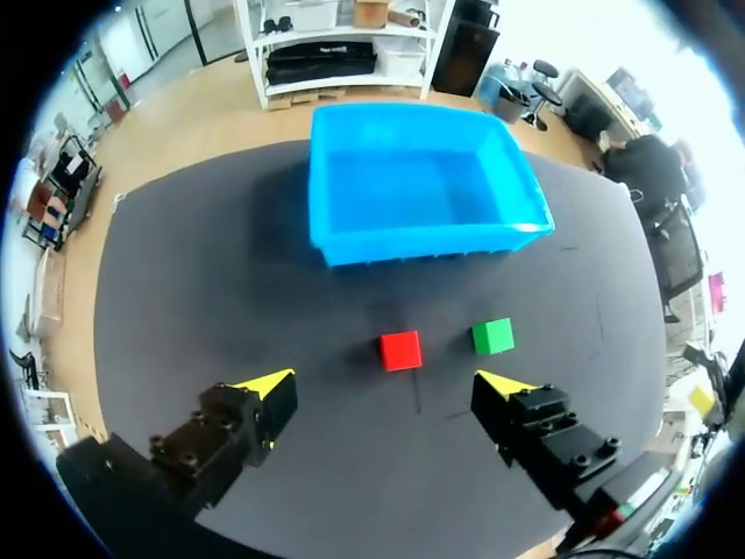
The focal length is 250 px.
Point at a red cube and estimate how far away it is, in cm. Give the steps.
Location: (399, 348)
Endpoints: (382, 354), (419, 348)
Apparent size = sqrt((419 - 382)**2 + (354 - 348)**2) = 37 px
Physical size ~ 3.1 cm
Distance = focal length * physical size / apparent size = 250 * 3.1 / 37 = 20.9 cm
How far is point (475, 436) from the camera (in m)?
0.205
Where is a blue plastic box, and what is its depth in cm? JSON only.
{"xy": [412, 181], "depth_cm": 26.8}
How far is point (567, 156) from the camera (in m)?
1.442
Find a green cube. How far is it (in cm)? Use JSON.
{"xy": [492, 337], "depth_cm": 20.4}
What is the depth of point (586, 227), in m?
0.300
